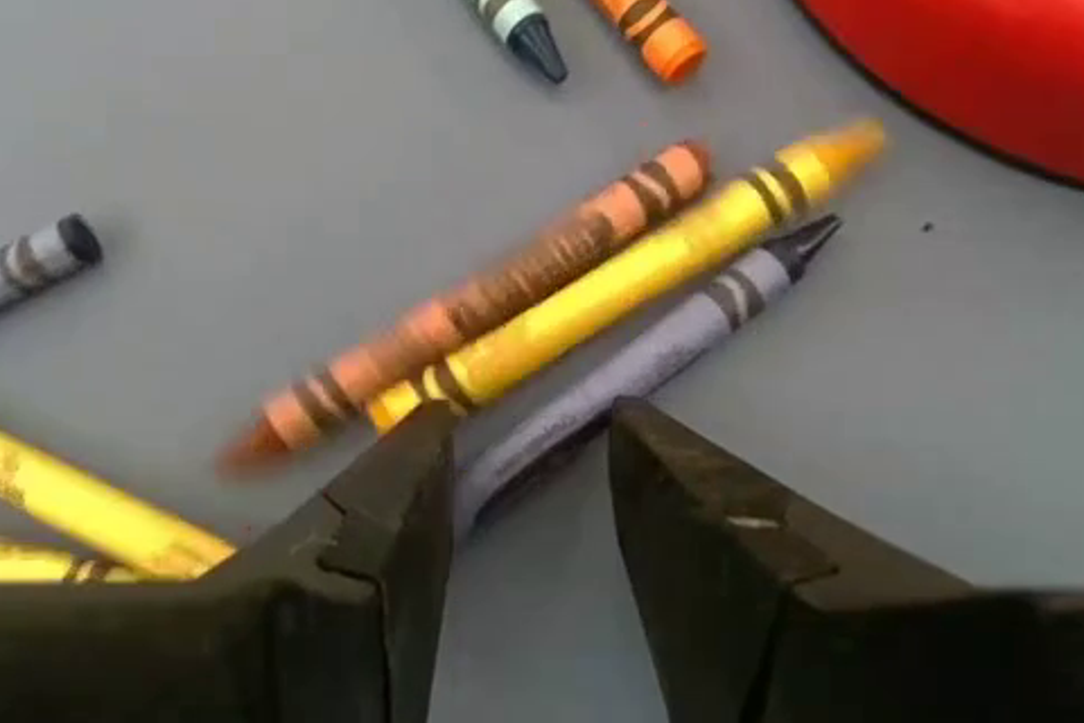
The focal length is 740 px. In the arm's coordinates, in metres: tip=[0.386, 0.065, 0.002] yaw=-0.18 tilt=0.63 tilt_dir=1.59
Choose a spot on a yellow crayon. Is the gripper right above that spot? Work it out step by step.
Yellow crayon: at (626, 283)
Going straight down, the gripper lands at: (540, 439)
Offset right in the image ≈ 0.013 m
Offset up in the image ≈ 0.023 m
Image right, in the arm's axes = (cos(yaw), sin(yaw)) = (cos(-0.18), sin(-0.18)) = (0.984, -0.179)
Image up, in the arm's axes = (-sin(yaw), cos(yaw)) = (0.179, 0.984)
Move = offset right * image right + offset up * image up = 0.013 * (0.984, -0.179) + 0.023 * (0.179, 0.984) = (0.017, 0.020) m
Target = tip + move = (0.386, 0.065) + (0.017, 0.020) = (0.403, 0.085) m
Length of the move = sqrt(0.017^2 + 0.020^2) = 0.026 m
Lined up (within 0.02 m)? 0.026 >= 0.02, so no
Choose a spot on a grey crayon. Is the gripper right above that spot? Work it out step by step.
Grey crayon: at (671, 340)
Going straight down, the gripper lands at: (540, 439)
Offset right in the image ≈ 0.020 m
Offset up in the image ≈ 0.015 m
Image right, in the arm's axes = (cos(yaw), sin(yaw)) = (cos(-0.18), sin(-0.18)) = (0.984, -0.179)
Image up, in the arm's axes = (-sin(yaw), cos(yaw)) = (0.179, 0.984)
Move = offset right * image right + offset up * image up = 0.020 * (0.984, -0.179) + 0.015 * (0.179, 0.984) = (0.022, 0.011) m
Target = tip + move = (0.386, 0.065) + (0.022, 0.011) = (0.408, 0.076) m
Length of the move = sqrt(0.022^2 + 0.011^2) = 0.025 m
Lined up (within 0.02 m)? 0.025 >= 0.02, so no
